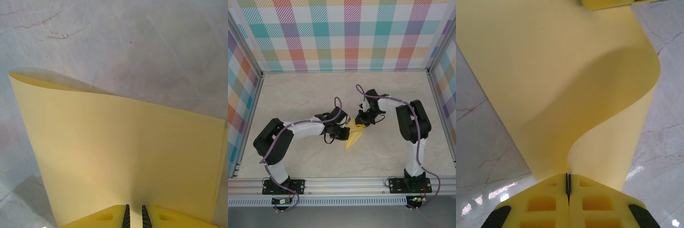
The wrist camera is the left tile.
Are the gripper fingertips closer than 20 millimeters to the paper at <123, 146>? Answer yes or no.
no
